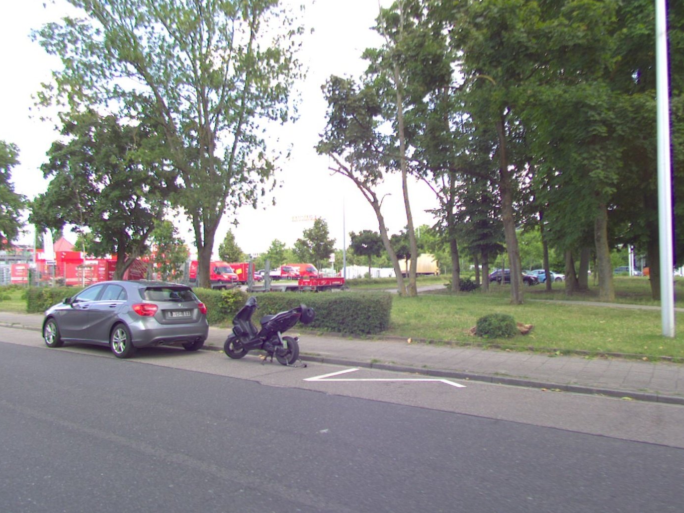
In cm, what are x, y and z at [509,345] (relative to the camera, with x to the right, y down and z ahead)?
(310, 160, 921)

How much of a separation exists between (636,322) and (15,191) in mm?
84545

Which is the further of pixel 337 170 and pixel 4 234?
pixel 4 234

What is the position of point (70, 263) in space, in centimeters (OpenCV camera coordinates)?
(-2911, 72, 5262)

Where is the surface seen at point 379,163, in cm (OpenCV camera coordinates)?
(232, -558, 3081)

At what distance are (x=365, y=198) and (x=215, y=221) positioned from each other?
742 centimetres

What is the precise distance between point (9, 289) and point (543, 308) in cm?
4423

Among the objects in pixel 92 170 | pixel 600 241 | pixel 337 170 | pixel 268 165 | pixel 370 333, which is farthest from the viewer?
pixel 92 170

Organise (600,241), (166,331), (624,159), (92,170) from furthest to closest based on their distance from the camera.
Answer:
(92,170)
(600,241)
(624,159)
(166,331)

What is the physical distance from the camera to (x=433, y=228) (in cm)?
2830

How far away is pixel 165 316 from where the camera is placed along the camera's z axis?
8.98m

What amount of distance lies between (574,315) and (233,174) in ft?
53.1

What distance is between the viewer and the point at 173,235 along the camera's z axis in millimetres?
21901

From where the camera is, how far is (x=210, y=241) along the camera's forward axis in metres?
24.9

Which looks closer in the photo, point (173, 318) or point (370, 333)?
point (173, 318)

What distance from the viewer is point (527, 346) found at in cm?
913

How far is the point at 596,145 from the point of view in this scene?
1415 centimetres

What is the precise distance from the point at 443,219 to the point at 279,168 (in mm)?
9855

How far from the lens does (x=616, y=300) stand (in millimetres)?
17781

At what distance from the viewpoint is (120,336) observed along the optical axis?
356 inches

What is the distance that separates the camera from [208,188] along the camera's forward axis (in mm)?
22813

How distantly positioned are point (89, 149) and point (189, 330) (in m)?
21.4

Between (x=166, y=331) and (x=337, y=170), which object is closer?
(x=166, y=331)
